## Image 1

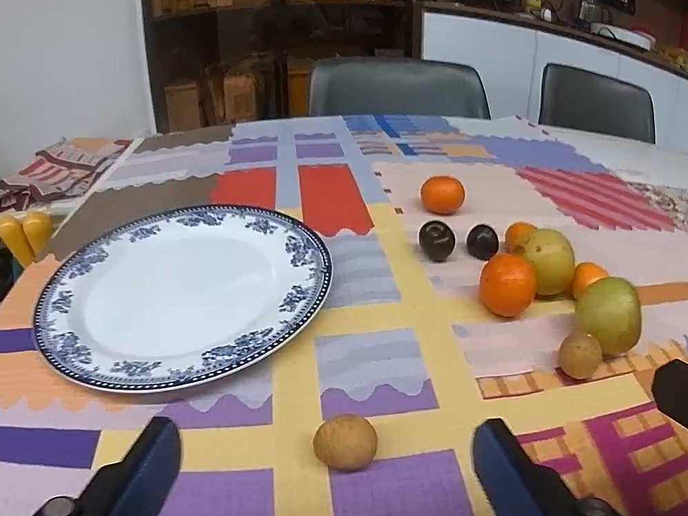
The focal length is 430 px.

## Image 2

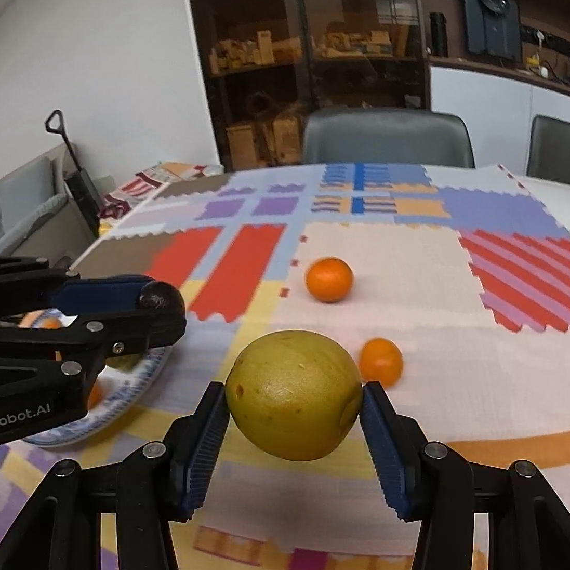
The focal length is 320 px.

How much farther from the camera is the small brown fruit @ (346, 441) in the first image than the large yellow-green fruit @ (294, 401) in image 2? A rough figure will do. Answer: 8 cm
